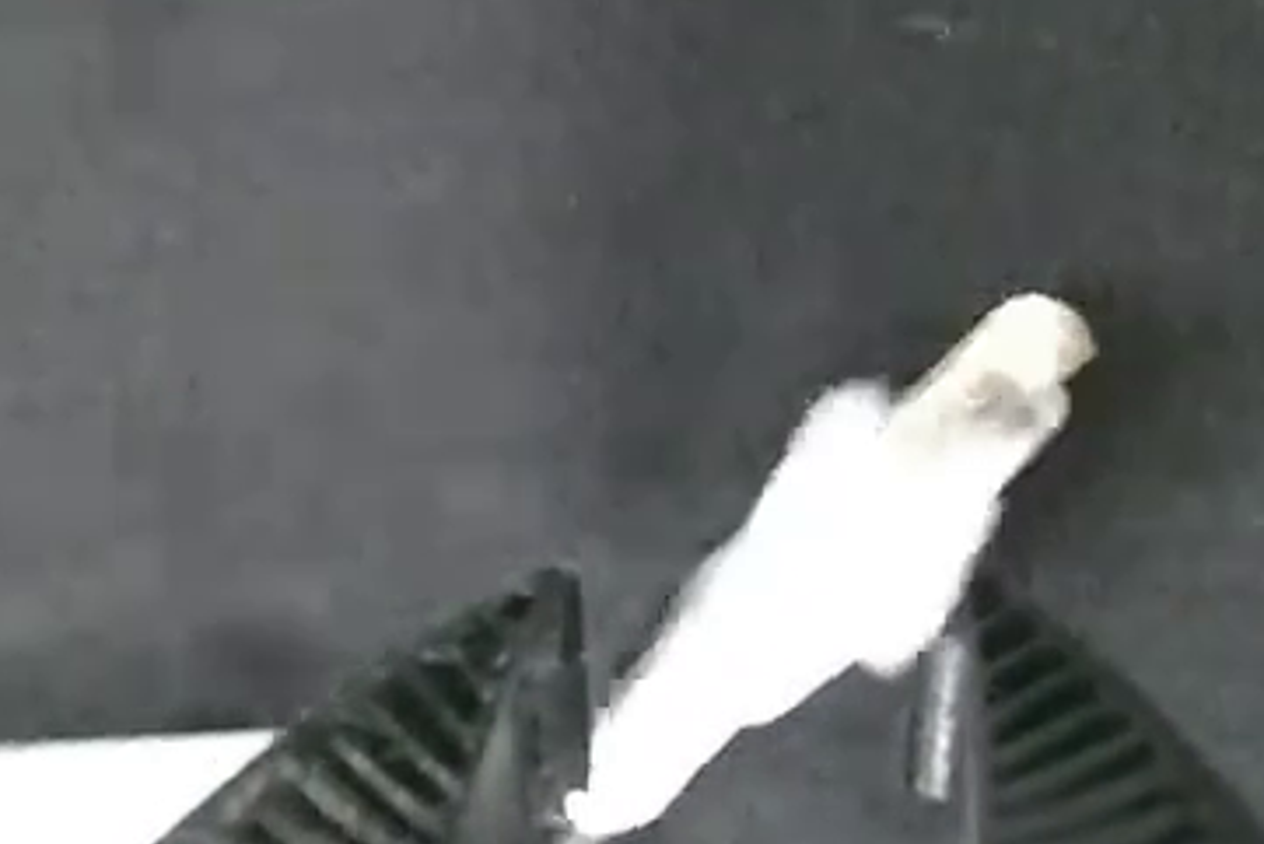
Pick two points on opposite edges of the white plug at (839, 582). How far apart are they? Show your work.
Physical span ≈ 1.8 cm
Opposite edges: (745, 515), (931, 647)
Span in pixels = √((931 - 745)² + (647 - 515)²) = 228 px
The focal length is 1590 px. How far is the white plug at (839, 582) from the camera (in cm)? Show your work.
Distance from the camera = focal length × physical span / span in pixels = 1590 × 1.8 / 228 = 12.6 cm
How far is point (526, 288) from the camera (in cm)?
12.0
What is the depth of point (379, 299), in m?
0.121
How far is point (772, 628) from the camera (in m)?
0.126
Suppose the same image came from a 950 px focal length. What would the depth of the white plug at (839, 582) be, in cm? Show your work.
Distance from the camera = focal length × physical span / span in pixels = 950 × 1.8 / 228 = 7.5 cm
